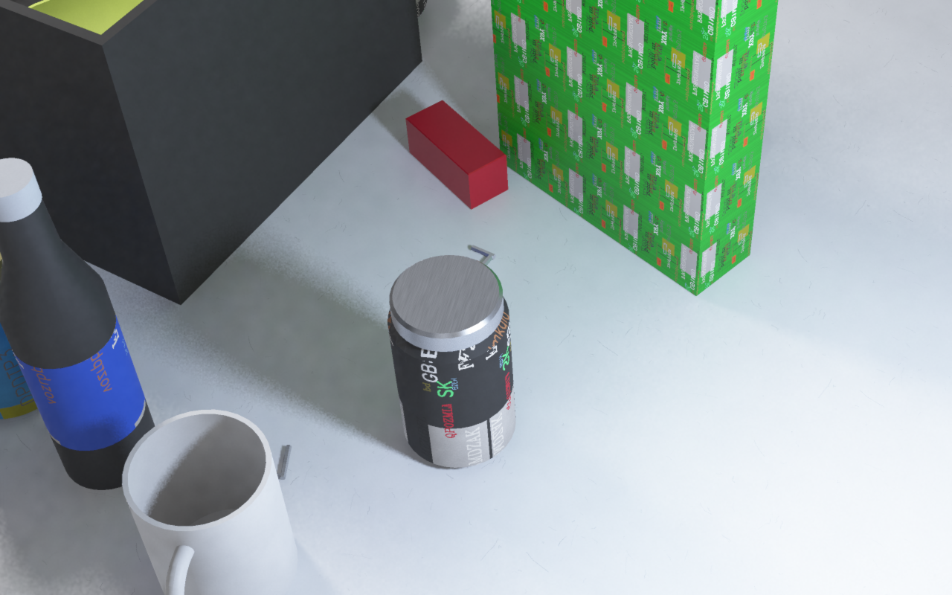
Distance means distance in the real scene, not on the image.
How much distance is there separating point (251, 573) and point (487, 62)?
0.509m

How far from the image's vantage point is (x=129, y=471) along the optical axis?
79.0 cm

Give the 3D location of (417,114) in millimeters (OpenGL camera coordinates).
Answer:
(-42, 133, -1071)

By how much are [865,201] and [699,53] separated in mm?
250

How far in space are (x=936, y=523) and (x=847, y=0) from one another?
1.656ft

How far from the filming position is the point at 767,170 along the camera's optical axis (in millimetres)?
1059

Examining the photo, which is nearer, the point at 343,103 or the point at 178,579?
the point at 178,579

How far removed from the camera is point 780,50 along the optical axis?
1.151m

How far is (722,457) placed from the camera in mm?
890

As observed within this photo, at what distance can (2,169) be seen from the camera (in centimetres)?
75.6

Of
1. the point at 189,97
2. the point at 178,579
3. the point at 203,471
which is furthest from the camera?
the point at 189,97

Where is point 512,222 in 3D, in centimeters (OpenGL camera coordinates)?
(2.6, 5.3, -103.9)

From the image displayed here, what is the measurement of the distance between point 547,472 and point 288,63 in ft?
1.110

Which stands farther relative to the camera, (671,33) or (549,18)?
(549,18)

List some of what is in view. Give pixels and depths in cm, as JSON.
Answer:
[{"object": "bottle", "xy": [66, 339], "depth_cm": 80.2}, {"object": "block", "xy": [457, 154], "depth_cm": 103.9}]

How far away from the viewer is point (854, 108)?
3.609ft

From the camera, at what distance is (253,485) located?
85.6 centimetres

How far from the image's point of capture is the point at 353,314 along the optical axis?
0.987m
